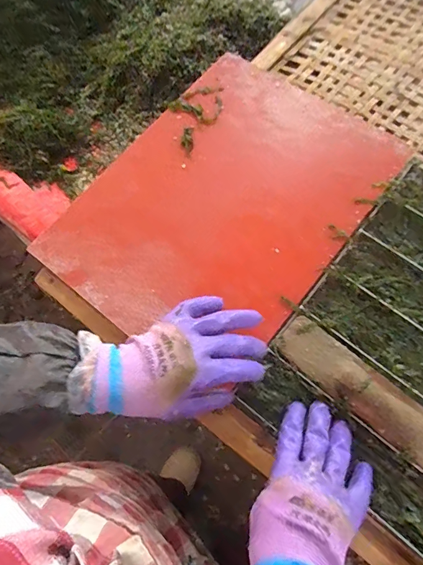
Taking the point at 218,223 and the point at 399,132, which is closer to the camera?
the point at 218,223

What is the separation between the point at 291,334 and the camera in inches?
16.27

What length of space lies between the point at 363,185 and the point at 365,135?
0.073 m

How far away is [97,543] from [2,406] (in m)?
0.129

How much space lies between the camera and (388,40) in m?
0.597

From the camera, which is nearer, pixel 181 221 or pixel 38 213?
pixel 181 221

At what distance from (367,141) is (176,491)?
100.9cm

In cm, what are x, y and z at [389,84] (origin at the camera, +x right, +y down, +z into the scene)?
(25.1, -27.9, 55.8)

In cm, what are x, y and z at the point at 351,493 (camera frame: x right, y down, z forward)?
(12.3, 18.5, 34.0)

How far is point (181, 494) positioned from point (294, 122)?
100.3cm

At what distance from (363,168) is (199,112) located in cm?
22.4

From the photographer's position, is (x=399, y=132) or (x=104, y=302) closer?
(x=104, y=302)

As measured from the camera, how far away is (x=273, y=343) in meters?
0.412

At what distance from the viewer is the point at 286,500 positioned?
315 mm

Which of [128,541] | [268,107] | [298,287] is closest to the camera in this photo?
[128,541]

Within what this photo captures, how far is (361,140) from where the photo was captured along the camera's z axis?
493 mm

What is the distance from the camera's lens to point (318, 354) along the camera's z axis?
0.401 m

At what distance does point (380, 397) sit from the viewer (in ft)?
1.179

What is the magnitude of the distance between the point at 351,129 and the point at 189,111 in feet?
0.696

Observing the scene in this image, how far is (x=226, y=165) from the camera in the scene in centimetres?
49.6

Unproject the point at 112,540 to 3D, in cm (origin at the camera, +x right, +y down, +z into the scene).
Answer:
(-7.8, 20.3, 30.4)

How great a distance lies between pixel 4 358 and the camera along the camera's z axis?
31.4 centimetres

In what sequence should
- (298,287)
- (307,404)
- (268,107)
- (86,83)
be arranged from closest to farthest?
(307,404), (298,287), (268,107), (86,83)
